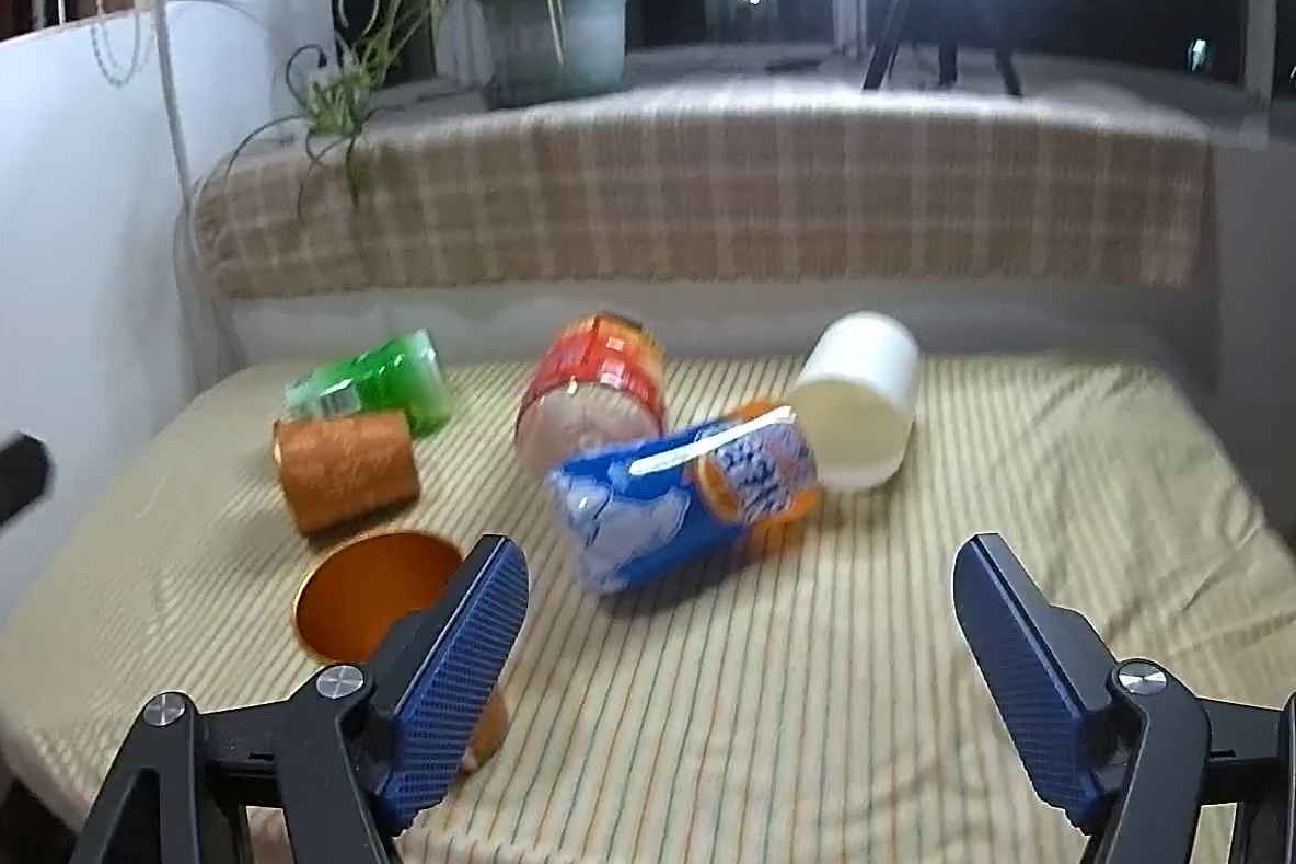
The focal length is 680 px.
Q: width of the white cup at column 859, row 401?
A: 7.1 cm
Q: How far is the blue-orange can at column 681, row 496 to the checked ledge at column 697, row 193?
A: 26.1 cm
